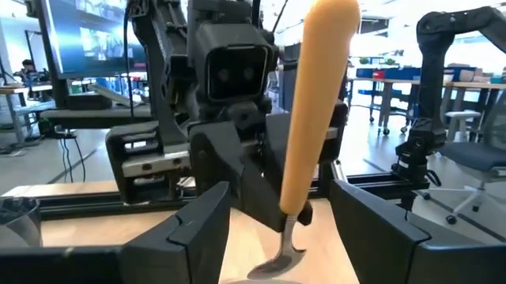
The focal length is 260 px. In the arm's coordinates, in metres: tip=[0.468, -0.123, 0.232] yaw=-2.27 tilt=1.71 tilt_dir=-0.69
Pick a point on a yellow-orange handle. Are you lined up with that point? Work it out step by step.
Yellow-orange handle: at (333, 18)
Spot straight below the gripper: (279, 189)
Offset right in the image ≈ 0.010 m
Offset up in the image ≈ -0.029 m, ignoring height (the point only appears above the landing spot because of the viewpoint)
Image right, in the arm's axes = (cos(yaw), sin(yaw)) = (cos(-2.27), sin(-2.27)) = (-0.644, -0.765)
Image up, in the arm's axes = (-sin(yaw), cos(yaw)) = (0.765, -0.644)
Move = offset right · image right + offset up · image up = 0.010 · (-0.644, -0.765) + (-0.029) · (0.765, -0.644) = (-0.029, 0.011) m
Target = tip + move = (0.468, -0.123) + (-0.029, 0.011) = (0.439, -0.112) m
Length of the move = √((-0.029)² + 0.011²) = 0.031 m
Lined up (within 0.02 m)? 0.031 ≥ 0.02, so no
